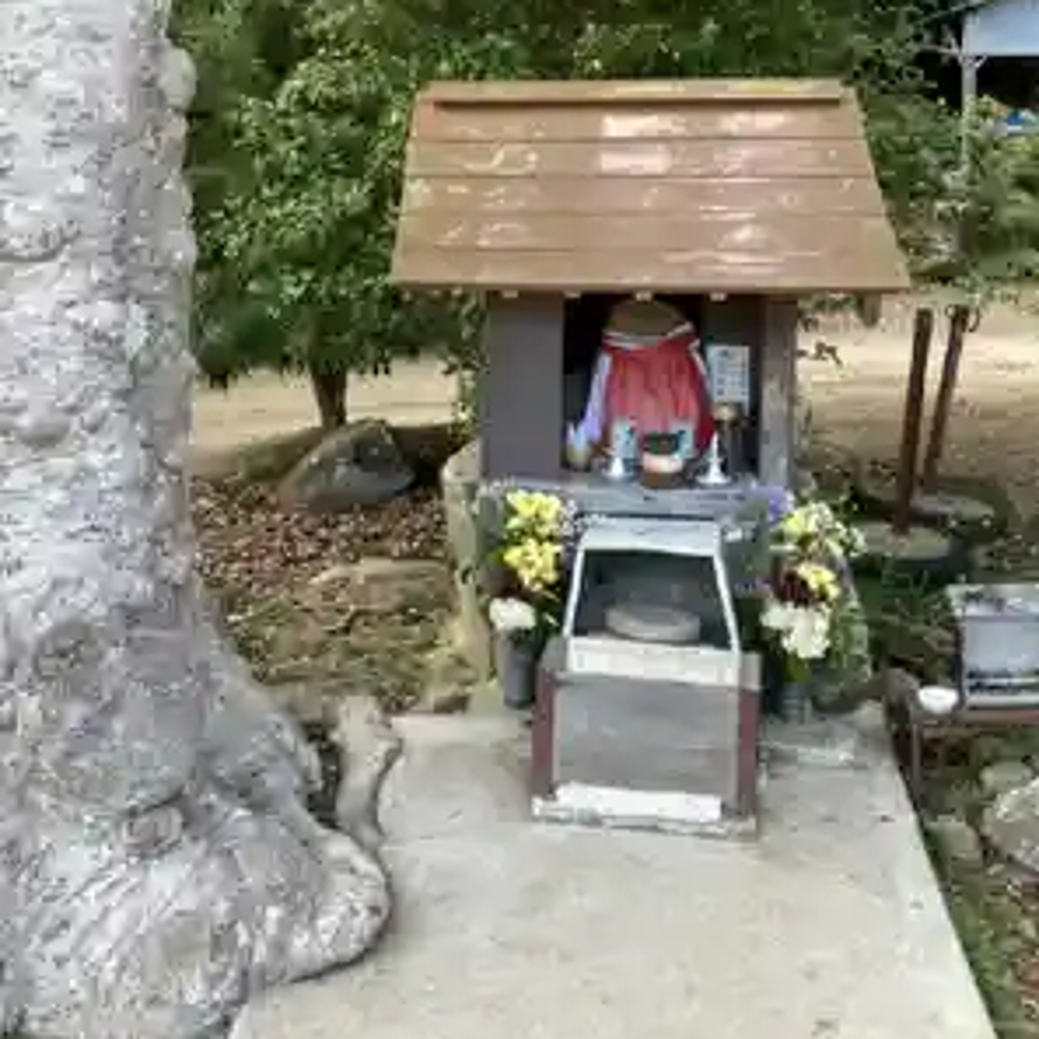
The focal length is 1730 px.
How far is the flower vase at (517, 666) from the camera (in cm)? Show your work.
Edges: (517, 631), (519, 711)
Actual size: about 28.8 cm
Size in pixels = sqrt((519 - 517)^2 + (711 - 631)^2) = 80 px
Depth = focal length * actual size / size in pixels = 1730 * 28.8 / 80 = 622.8 cm
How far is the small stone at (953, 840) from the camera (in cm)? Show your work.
Edges: (923, 821), (984, 863)
Actual size: about 24.0 cm
Size in pixels = sqrt((984 - 923)^2 + (863 - 821)^2) = 74 px
Depth = focal length * actual size / size in pixels = 1730 * 24.0 / 74 = 561.1 cm
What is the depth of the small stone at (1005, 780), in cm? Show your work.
Edges: (980, 791), (1030, 766)
Actual size: about 19.5 cm
Size in pixels = sqrt((1030 - 980)^2 + (791 - 766)^2) = 56 px
Depth = focal length * actual size / size in pixels = 1730 * 19.5 / 56 = 602.4 cm
